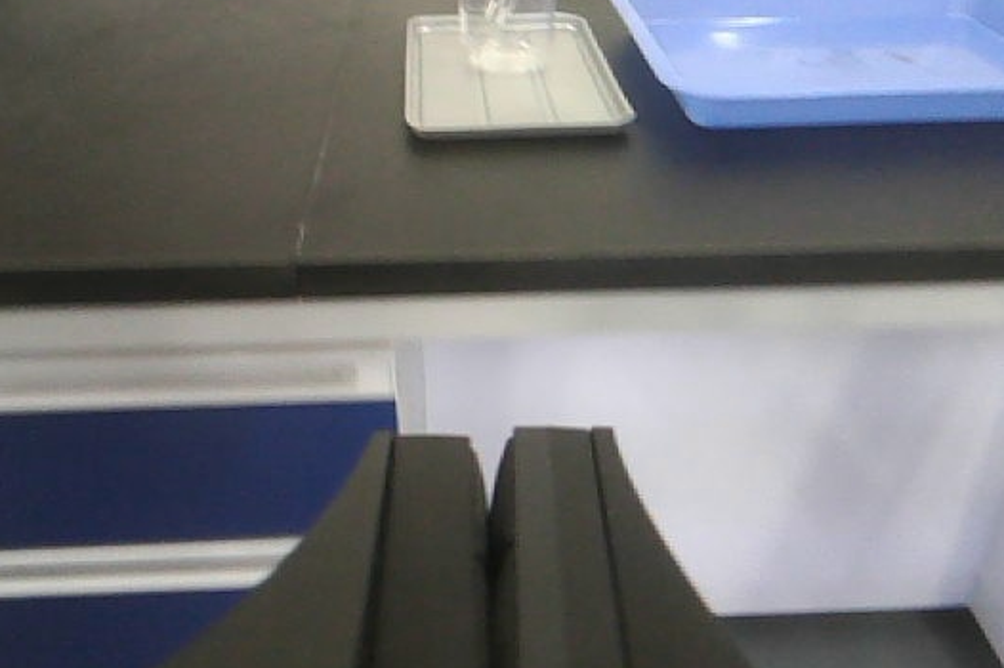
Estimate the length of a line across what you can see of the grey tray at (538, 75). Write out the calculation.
True span: about 14.4 cm
Edge pixels: (406, 77), (611, 74)
Apparent span = sqrt((611 - 406)^2 + (77 - 74)^2) = 205 px
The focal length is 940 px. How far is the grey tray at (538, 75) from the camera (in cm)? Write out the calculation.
Depth = focal length * true span / apparent span = 940 * 14.4 / 205 = 66.0 cm
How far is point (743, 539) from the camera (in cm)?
104.5
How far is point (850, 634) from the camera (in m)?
1.074
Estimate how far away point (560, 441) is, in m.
0.115
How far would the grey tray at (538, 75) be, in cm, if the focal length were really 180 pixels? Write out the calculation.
Depth = focal length * true span / apparent span = 180 * 14.4 / 205 = 12.6 cm
